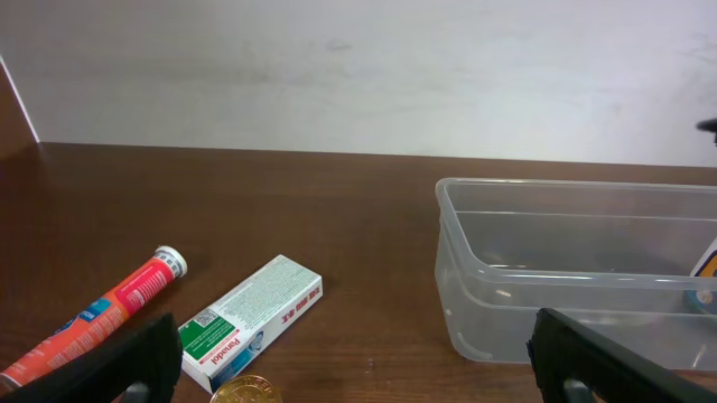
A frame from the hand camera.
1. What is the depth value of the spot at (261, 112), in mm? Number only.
605
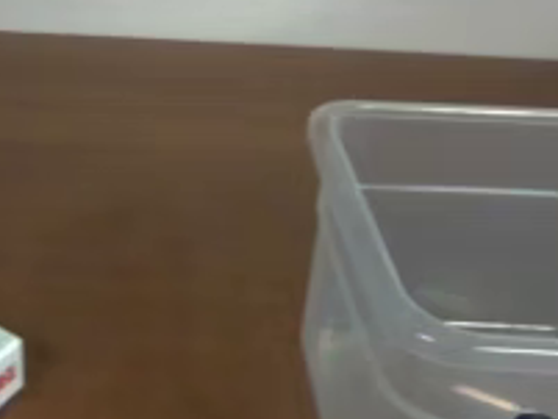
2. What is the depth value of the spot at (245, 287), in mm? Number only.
408
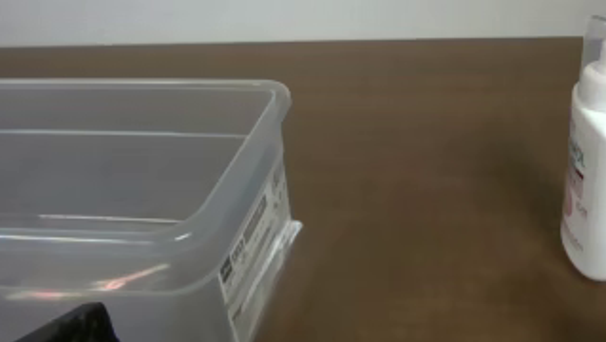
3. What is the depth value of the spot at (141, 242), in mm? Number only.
254
